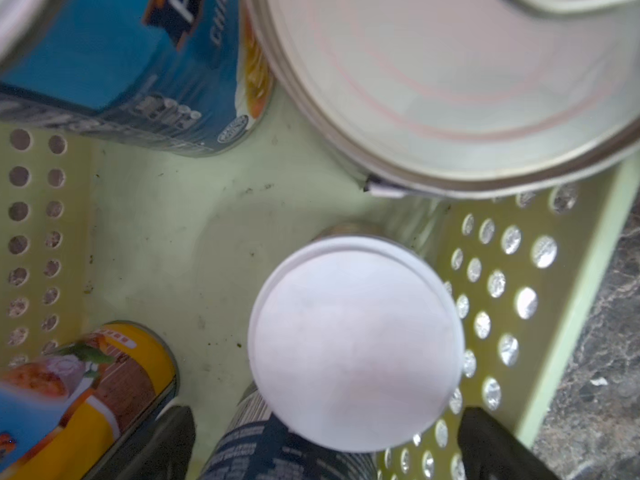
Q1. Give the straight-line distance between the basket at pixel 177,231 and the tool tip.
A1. 12.3 cm in a straight line.

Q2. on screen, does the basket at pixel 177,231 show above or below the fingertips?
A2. The basket at pixel 177,231 appears above the fingertips in the picture.

